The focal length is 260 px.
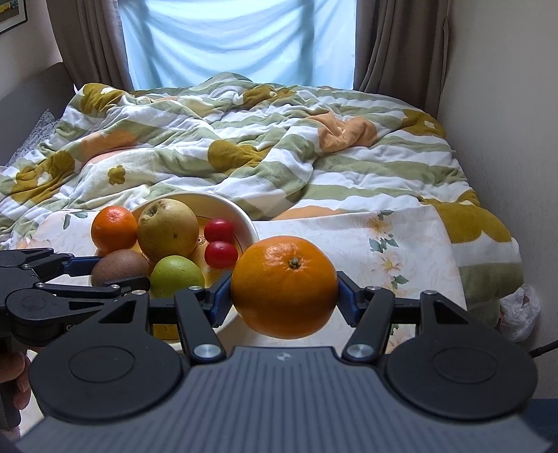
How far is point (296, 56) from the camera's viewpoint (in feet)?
3.938

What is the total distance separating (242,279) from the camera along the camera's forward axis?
0.111m

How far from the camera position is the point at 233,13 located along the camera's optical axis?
3.385 ft

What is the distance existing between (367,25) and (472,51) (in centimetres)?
50.1

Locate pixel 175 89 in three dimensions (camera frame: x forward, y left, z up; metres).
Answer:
(1.150, 0.550, 0.642)

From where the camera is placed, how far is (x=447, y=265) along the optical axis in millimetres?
251

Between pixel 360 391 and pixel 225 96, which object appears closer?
pixel 360 391

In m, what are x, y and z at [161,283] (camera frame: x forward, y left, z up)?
(0.206, 0.106, -0.061)

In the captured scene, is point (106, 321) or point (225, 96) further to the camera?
point (225, 96)

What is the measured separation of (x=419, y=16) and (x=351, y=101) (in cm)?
58.0

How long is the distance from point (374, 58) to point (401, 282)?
1.154m

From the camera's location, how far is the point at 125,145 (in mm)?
765

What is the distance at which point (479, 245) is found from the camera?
379 mm

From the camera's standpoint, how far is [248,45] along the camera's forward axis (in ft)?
3.822

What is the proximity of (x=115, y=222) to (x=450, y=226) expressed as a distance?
532 mm

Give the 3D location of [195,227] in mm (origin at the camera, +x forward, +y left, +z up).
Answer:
(264, 91, -14)

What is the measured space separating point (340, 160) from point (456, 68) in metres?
0.748

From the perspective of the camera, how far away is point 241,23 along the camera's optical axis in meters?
1.075

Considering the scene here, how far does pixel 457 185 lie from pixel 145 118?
100.2 centimetres

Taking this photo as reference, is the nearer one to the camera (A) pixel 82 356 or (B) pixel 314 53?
(A) pixel 82 356

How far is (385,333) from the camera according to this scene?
0.065m

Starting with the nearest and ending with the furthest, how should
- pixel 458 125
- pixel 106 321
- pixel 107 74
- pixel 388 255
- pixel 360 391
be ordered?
pixel 360 391, pixel 106 321, pixel 388 255, pixel 458 125, pixel 107 74

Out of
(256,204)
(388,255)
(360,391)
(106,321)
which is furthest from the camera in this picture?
(256,204)
